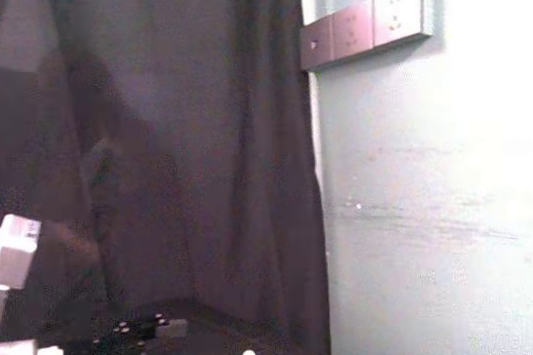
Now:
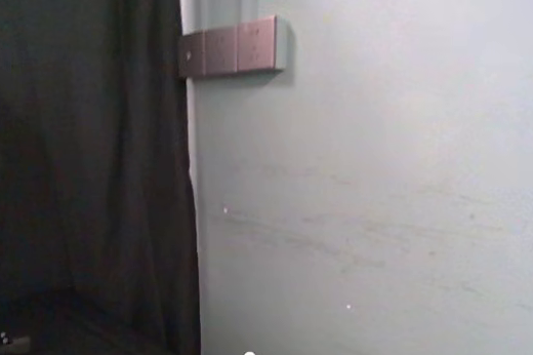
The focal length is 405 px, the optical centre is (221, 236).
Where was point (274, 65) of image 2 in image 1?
[421, 30]
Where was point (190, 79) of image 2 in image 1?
[312, 72]
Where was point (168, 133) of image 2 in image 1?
[292, 129]
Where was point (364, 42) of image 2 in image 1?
out of view
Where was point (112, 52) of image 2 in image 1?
[235, 50]
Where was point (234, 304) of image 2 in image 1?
[371, 311]
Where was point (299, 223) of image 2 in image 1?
[458, 208]
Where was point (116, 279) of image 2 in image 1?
[239, 286]
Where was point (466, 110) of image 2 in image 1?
out of view
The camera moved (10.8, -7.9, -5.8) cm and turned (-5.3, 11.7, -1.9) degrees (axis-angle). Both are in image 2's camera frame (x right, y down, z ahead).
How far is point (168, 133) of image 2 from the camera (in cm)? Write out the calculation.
In image 1: (292, 129)
Lens distortion: small
Corrected for the turn = (292, 129) rotated by (5.3, -11.7, 1.9) degrees = (214, 91)
Parallax in x = 214 - 168 = 46 px
Pixels from centre = 214 - 221 = -7 px
Depth = (focal length * move right - pixels from centre * move ahead) / parallax = (405 * 10.8 - (-7) * (-5.8)) / 46 = (4374 - 40.6) / 46 = 4333.4 / 46 = 94.2 cm
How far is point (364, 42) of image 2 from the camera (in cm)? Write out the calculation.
In image 1: out of view, so can't triangulate
Depth ≈ 66.1 cm
